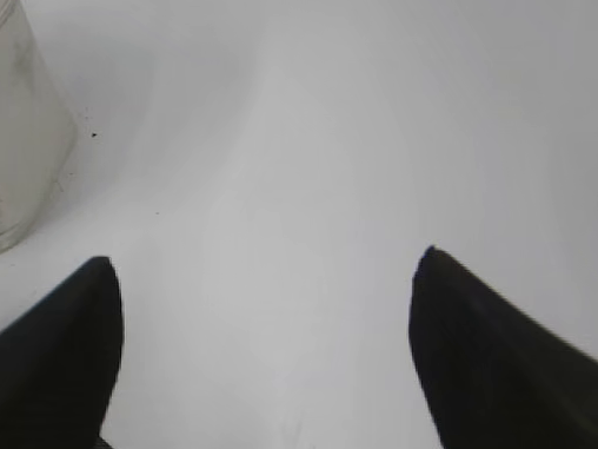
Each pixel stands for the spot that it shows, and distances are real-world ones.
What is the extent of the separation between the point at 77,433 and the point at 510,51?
46.7cm

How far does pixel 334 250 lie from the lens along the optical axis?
0.372 meters

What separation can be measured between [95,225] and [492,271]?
25.5 cm

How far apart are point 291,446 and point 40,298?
17.1cm

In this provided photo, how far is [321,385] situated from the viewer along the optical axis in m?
0.327

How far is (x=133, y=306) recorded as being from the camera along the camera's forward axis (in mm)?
348

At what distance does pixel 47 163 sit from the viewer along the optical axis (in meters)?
0.376

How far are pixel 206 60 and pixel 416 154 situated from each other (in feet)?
0.614

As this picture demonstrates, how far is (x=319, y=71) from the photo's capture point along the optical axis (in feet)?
1.508

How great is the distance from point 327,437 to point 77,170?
24.4cm

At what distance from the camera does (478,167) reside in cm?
41.1

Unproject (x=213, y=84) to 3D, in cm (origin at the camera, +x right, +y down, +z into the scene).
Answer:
(-6.8, -11.1, 45.0)

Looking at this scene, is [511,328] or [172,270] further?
[172,270]

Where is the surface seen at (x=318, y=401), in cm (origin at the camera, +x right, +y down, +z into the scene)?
(1.0, 9.5, 32.2)

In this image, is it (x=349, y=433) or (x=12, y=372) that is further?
(x=349, y=433)

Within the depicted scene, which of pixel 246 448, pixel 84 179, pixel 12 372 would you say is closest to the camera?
pixel 12 372

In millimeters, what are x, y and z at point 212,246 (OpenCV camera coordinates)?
(-56, 14, 372)

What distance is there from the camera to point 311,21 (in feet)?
1.612

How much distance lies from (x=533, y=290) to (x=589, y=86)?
19.2 cm

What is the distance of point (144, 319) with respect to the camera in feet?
1.130

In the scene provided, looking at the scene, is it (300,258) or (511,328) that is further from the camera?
(300,258)

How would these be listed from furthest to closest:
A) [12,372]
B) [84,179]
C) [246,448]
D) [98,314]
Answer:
[84,179], [246,448], [98,314], [12,372]

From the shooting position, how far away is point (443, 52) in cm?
47.3
